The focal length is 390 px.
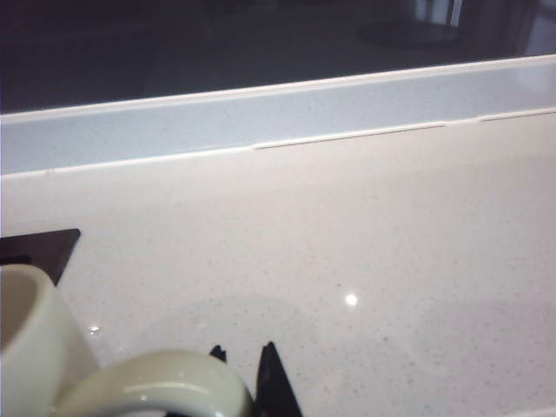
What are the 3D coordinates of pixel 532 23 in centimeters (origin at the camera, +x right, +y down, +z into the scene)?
(23.9, -17.6, 37.8)

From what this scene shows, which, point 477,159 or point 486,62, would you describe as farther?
point 486,62

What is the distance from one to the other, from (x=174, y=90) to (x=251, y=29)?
0.090 meters

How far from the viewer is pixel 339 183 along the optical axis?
32.6 centimetres

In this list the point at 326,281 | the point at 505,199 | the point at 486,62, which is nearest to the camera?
the point at 326,281

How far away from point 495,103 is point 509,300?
0.250 meters

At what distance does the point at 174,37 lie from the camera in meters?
0.347

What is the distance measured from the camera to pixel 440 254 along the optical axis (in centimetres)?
24.9

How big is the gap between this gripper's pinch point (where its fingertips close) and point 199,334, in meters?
0.124

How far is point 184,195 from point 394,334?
0.202 metres

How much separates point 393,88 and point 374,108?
24mm

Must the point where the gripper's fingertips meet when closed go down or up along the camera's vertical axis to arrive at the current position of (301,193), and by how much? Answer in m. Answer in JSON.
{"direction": "up", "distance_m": 0.048}

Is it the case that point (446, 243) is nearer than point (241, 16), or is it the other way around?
point (446, 243)

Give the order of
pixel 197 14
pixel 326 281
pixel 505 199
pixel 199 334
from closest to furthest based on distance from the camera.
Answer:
pixel 199 334 → pixel 326 281 → pixel 505 199 → pixel 197 14

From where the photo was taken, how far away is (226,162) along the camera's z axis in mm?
370

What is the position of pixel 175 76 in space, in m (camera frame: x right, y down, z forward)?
(-0.099, -0.120, 0.364)

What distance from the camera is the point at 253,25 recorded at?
350 millimetres

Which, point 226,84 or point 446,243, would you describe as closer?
point 446,243

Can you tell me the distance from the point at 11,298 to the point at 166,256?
167mm

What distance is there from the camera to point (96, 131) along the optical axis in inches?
14.20

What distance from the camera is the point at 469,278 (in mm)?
230

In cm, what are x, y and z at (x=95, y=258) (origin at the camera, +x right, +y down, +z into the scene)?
(-12.7, 3.5, 26.8)

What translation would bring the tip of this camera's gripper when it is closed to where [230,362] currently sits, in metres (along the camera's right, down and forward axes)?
(-0.017, 0.039, 0.100)

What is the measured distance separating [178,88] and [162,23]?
0.055 meters

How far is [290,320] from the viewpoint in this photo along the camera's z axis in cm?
21.4

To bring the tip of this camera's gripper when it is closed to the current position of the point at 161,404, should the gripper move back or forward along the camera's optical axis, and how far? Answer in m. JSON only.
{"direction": "back", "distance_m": 0.024}

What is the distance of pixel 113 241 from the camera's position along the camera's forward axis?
0.283m
